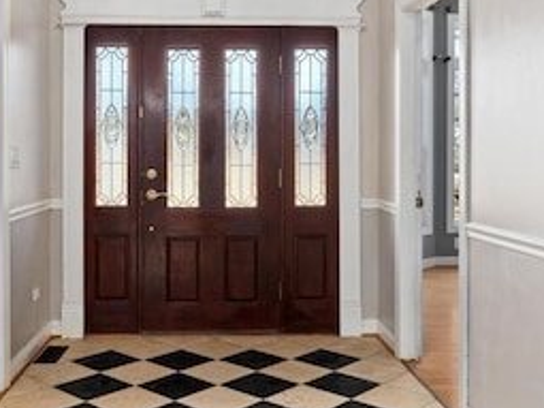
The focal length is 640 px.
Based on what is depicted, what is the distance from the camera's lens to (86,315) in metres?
4.43

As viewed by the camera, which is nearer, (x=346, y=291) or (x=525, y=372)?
(x=525, y=372)

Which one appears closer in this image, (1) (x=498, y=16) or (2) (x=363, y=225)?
(1) (x=498, y=16)

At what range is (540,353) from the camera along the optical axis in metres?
2.50

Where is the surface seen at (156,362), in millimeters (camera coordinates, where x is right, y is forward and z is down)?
(-727, 3964, 967)

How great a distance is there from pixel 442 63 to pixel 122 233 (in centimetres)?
492

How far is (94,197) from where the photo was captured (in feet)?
14.4

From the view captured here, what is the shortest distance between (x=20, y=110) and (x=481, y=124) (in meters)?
2.53

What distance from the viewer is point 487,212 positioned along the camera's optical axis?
9.54 feet

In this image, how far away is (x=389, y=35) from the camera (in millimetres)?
4297

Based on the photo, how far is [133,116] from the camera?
4.37 metres

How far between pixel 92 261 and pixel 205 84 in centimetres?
148

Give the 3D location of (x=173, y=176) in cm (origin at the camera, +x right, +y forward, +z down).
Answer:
(-70, 443, -20)

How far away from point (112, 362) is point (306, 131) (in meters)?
2.02

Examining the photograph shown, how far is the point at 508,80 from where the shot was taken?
2.69 m

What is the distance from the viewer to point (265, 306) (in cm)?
460

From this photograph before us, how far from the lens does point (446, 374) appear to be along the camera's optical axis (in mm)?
3888

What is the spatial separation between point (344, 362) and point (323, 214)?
104 centimetres

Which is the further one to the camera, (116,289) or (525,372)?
(116,289)

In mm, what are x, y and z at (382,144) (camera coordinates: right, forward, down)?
(750, 4491, -425)

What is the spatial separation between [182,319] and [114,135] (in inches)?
54.5
